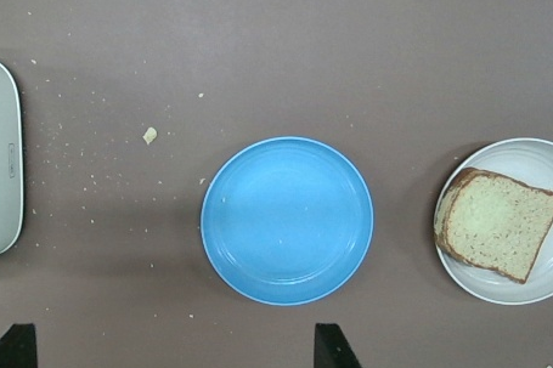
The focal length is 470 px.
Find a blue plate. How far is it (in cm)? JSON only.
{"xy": [288, 208], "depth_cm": 55.5}
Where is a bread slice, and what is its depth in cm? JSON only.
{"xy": [492, 218], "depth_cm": 53.2}
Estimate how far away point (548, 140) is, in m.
0.56
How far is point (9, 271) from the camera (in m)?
0.57
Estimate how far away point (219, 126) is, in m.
0.55
